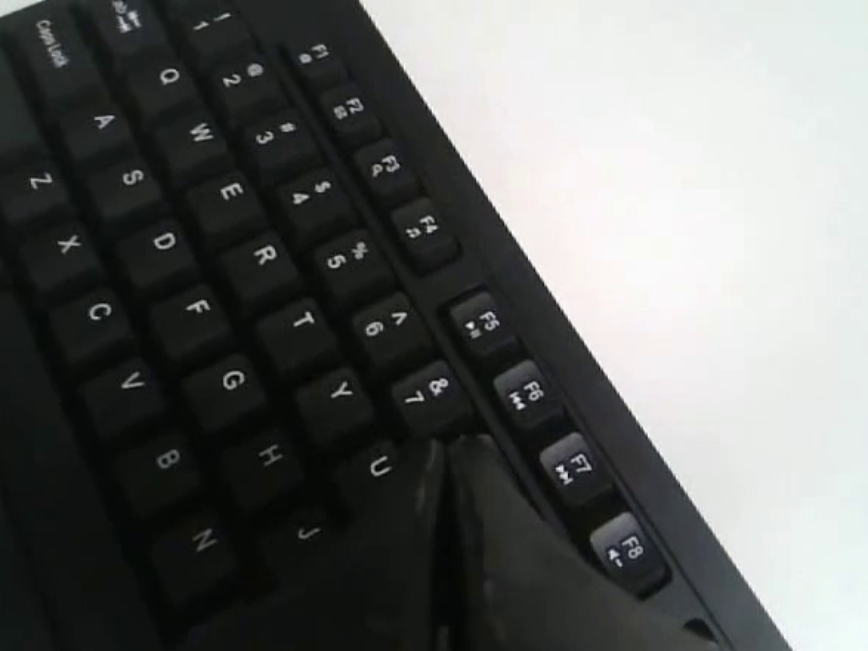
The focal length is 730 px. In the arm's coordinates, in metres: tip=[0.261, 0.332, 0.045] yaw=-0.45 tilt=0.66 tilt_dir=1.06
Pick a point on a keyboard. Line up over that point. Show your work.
Keyboard: at (244, 277)
Going straight down, the gripper lands at: (431, 533)
Error right in the picture: about -0.044 m
Error up in the picture: about 0.056 m
Picture right, in the arm's axes = (cos(yaw), sin(yaw)) = (cos(-0.45), sin(-0.45)) = (0.900, -0.435)
Picture up, in the arm's axes = (-sin(yaw), cos(yaw)) = (0.435, 0.900)
Move = error right * picture right + error up * picture up = -0.044 * (0.900, -0.435) + 0.056 * (0.435, 0.900) = (-0.015, 0.070) m
New position = tip + move = (0.261, 0.332) + (-0.015, 0.070) = (0.246, 0.402) m
Distance to move = sqrt((-0.015)^2 + 0.070^2) = 0.072 m
Already lined up (within 0.02 m)? 0.072 >= 0.02, so no
